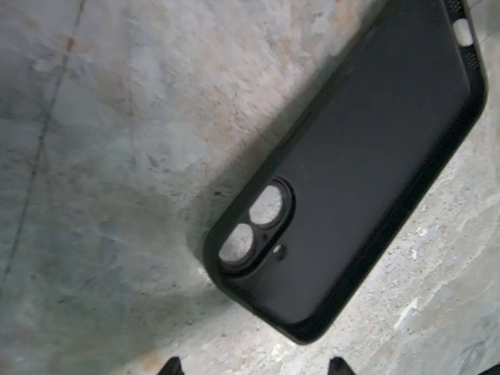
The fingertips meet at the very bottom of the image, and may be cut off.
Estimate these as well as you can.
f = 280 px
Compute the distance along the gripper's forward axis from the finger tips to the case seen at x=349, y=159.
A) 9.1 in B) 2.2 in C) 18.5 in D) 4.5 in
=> B)
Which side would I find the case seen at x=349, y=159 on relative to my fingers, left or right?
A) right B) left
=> A)
